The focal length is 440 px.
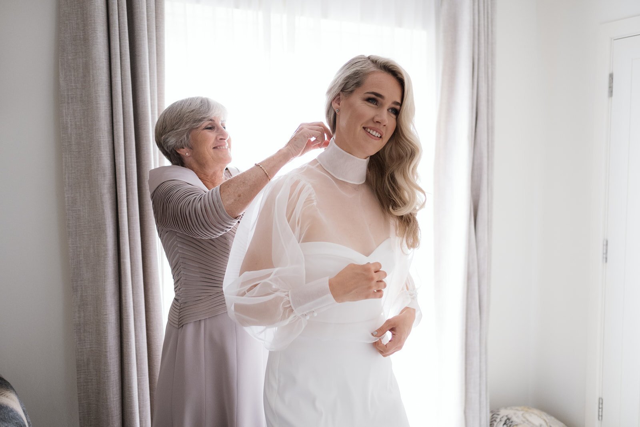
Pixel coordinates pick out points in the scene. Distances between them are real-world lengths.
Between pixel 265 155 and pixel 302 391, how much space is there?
131cm

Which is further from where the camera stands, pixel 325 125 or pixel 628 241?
pixel 628 241

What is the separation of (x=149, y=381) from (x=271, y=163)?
1.21 meters

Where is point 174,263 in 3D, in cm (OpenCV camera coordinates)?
(-51, 17, 153)

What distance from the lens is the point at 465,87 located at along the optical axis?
2.56 m

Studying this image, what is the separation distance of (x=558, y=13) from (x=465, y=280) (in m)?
1.80

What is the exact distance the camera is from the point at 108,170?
6.05 ft

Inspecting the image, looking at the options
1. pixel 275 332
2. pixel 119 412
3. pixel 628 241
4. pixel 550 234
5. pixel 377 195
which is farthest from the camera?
pixel 550 234

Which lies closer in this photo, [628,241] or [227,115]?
[227,115]

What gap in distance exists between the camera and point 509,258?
296 centimetres

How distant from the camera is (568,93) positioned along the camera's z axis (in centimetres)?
277

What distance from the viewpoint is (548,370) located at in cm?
296

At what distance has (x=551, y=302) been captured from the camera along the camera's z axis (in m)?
2.93

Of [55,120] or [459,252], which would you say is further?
[459,252]

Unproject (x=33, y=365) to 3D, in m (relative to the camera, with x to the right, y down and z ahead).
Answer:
(-1.26, 0.66, 1.93)

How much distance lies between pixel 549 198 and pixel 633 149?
59 centimetres

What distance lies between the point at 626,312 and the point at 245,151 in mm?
2301

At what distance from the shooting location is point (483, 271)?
265 cm

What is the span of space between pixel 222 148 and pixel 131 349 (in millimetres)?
968

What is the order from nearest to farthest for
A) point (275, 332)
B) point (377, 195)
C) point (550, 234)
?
point (275, 332) → point (377, 195) → point (550, 234)

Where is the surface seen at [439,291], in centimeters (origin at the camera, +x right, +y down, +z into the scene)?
(71, 47, 263)

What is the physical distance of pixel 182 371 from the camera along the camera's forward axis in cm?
147

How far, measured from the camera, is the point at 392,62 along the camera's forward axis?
4.49 feet
